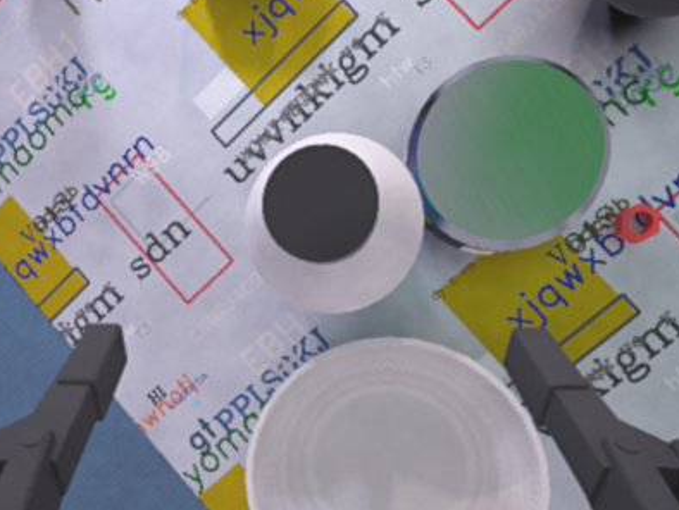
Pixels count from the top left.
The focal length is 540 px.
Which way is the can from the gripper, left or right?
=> right
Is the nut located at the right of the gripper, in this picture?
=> yes
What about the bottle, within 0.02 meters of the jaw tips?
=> no
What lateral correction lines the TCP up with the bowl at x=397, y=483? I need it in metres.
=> 0.051 meters right
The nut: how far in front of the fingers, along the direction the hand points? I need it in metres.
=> 0.117 meters
